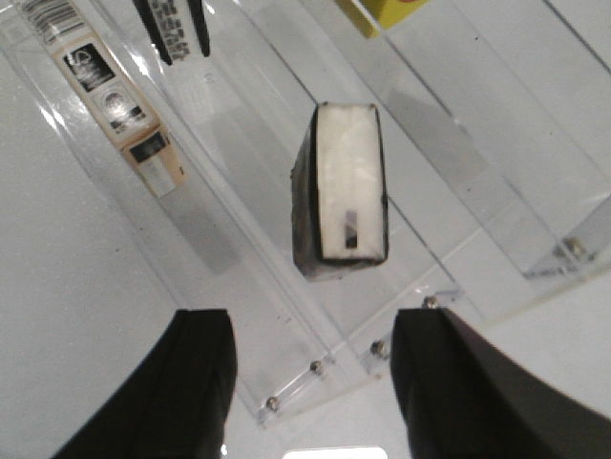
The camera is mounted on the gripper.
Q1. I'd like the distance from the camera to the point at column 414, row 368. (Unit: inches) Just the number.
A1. 3.6

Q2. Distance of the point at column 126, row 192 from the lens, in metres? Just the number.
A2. 0.297

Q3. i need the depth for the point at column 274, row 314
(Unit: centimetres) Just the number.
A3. 29.1

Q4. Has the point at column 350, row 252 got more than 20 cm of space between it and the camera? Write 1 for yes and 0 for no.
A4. 0

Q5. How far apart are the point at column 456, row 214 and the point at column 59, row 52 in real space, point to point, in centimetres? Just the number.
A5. 24.9

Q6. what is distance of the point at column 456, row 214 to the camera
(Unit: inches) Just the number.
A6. 12.5

